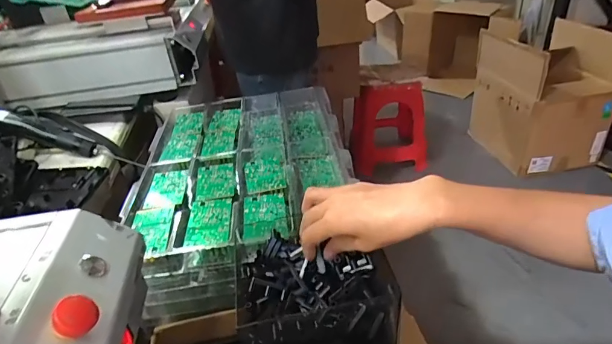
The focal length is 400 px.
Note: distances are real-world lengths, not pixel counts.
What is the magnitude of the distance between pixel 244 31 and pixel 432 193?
3.094 feet

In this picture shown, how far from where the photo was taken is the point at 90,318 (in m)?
0.284

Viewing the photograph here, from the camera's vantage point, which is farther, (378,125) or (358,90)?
(378,125)

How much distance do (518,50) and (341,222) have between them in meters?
1.428

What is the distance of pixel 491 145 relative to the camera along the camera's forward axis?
1.792 m

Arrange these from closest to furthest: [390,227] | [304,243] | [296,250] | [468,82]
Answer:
1. [390,227]
2. [304,243]
3. [296,250]
4. [468,82]

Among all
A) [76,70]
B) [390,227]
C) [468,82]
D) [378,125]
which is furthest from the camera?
[468,82]

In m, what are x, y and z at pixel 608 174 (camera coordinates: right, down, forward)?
(1.306, 0.009, 1.728)

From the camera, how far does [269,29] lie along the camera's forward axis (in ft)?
3.802

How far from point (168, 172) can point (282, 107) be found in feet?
1.016

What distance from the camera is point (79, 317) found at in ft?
0.913

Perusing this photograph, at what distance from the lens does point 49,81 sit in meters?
0.874

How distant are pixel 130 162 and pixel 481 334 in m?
1.094

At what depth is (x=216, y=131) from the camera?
80.1 centimetres

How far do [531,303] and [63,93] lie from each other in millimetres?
1436

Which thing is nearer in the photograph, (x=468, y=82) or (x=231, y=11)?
(x=231, y=11)

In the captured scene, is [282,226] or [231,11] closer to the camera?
[282,226]

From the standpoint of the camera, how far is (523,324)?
4.155 ft

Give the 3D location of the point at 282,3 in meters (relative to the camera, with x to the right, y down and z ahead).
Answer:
(-0.061, -0.446, 1.056)

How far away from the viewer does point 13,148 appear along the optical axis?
60.4cm

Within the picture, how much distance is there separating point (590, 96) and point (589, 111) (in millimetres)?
65

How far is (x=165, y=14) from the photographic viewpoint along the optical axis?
896mm

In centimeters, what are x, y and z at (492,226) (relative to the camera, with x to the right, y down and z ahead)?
(17.6, 5.2, 37.7)
